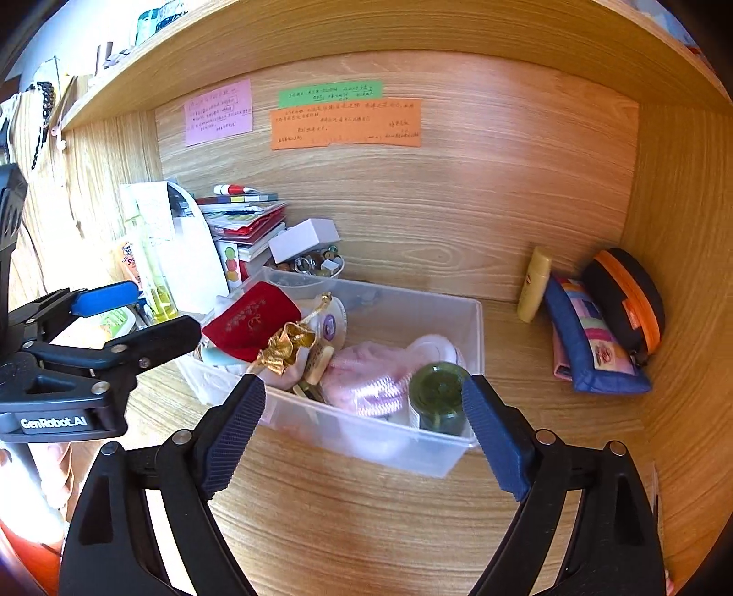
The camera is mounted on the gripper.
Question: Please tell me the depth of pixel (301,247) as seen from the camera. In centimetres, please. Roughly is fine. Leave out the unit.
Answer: 35

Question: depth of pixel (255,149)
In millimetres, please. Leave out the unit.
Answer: 354

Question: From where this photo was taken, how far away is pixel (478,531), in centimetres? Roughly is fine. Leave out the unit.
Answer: 15

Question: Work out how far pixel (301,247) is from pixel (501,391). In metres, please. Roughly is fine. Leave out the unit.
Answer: 0.29

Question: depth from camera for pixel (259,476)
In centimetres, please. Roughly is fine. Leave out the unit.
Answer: 19

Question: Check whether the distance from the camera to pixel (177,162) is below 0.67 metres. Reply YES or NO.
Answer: YES

